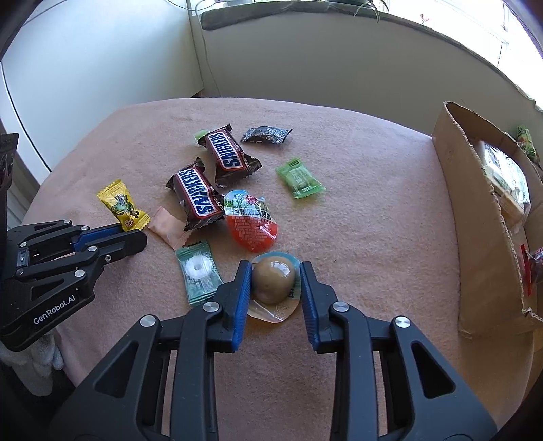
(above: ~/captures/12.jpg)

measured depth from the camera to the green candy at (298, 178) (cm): 16.7
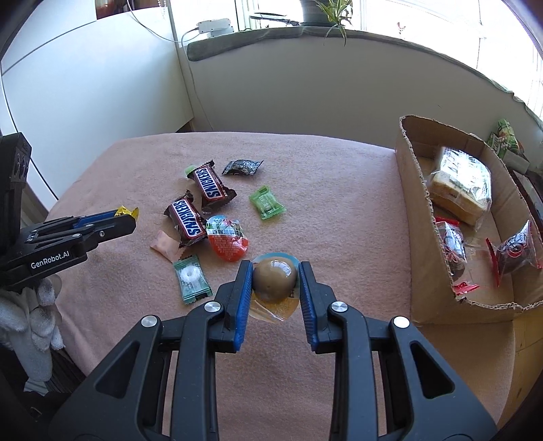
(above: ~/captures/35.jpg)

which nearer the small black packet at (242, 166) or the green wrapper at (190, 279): green wrapper
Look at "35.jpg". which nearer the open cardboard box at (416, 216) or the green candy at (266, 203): open cardboard box
